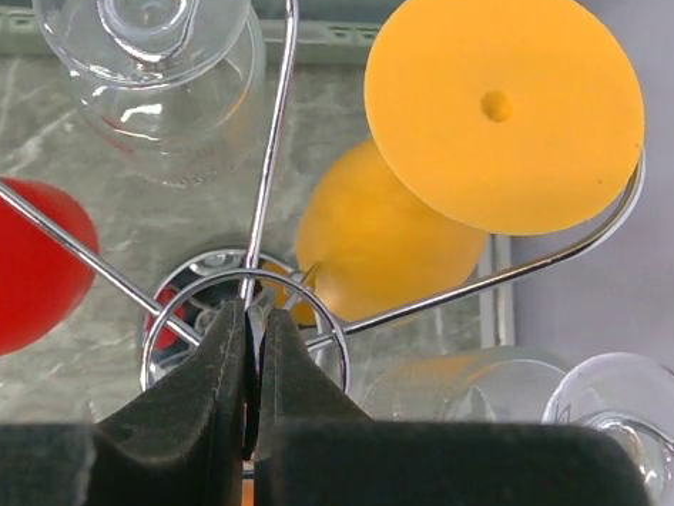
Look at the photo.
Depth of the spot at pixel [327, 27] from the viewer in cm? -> About 40.8 centimetres.
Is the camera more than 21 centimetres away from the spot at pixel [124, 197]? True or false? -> True
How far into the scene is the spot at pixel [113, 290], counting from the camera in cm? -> 46.8 centimetres or so.
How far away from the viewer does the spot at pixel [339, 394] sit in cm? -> I'd estimate 9.1 centimetres.
